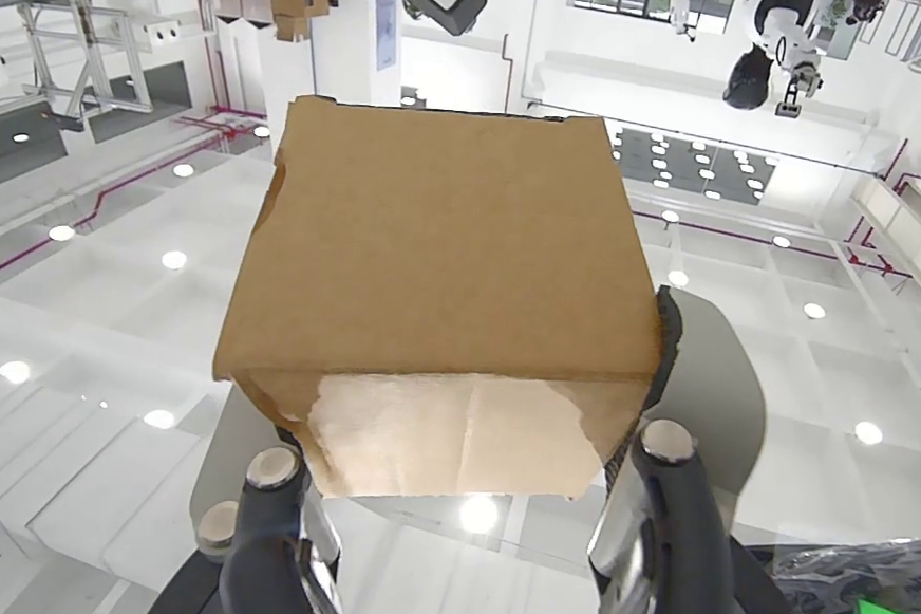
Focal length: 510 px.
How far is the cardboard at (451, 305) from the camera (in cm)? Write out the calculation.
Actual span: about 8.0 cm
Edges: (234, 289), (658, 321)
Span in pixels = sqrt((658 - 234)^2 + (321 - 289)^2) = 425 px
Depth = focal length * actual span / span in pixels = 510 * 8.0 / 425 = 9.6 cm
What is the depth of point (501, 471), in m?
0.12
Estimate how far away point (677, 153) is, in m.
7.08
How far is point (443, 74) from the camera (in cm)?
681.1
